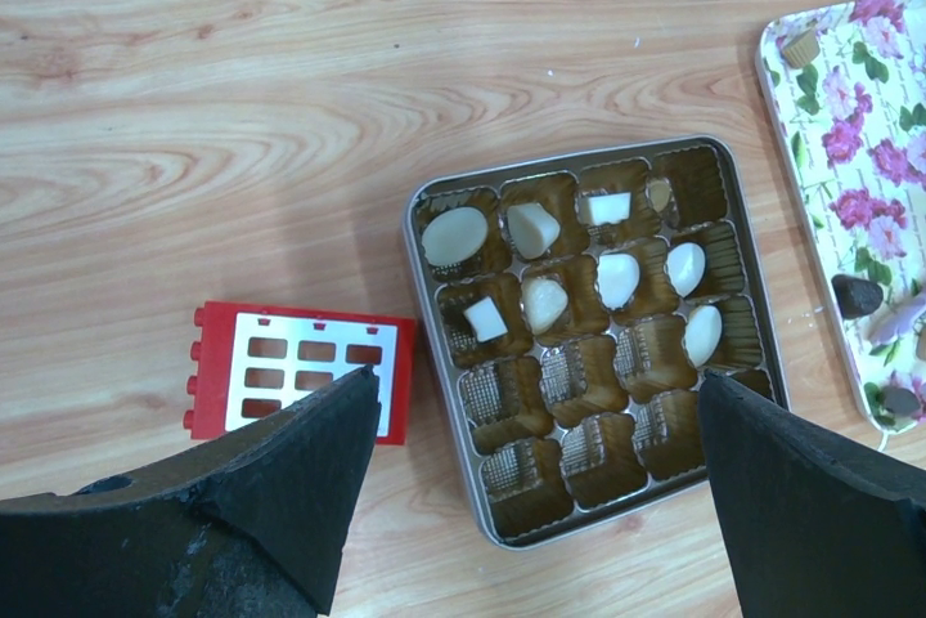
On a round trip from its current spot to the white grid and back, does the gripper's return leg head left in the camera view?
no
After spinning the image a half circle, would the white grid lie right or left of centre?
right
